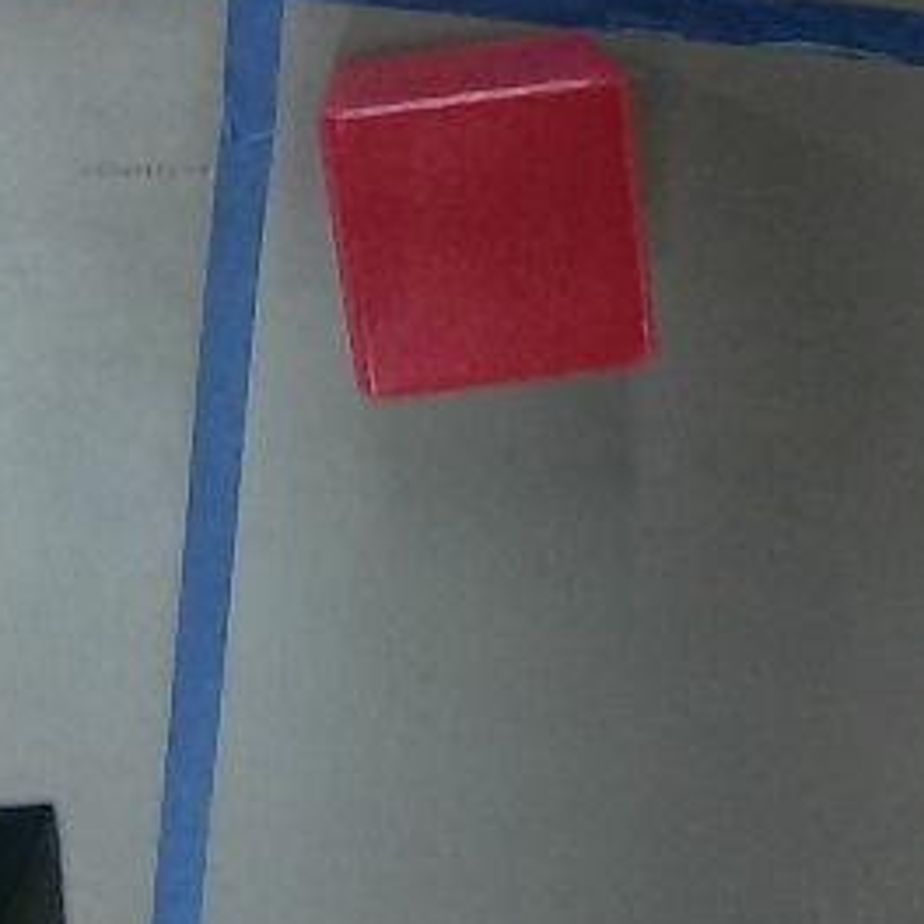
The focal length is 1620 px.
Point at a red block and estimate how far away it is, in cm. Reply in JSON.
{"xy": [474, 162], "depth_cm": 25.6}
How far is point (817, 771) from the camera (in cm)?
33.8
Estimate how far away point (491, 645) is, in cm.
32.9
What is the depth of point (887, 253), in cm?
31.0
